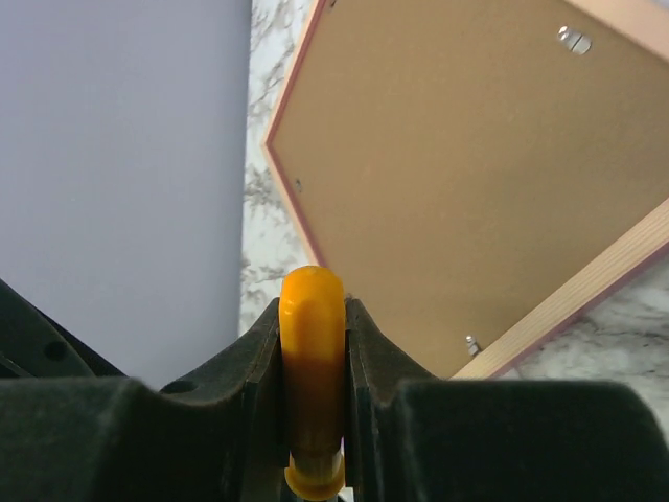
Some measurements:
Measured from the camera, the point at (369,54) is 39.6 cm away.
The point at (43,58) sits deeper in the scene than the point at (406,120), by 23.7 cm.
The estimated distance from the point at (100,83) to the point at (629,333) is 73.1 cm.
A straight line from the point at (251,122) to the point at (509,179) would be 51.3 cm long.
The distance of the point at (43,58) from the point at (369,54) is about 50.5 cm.
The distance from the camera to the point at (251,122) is 67.9 cm.
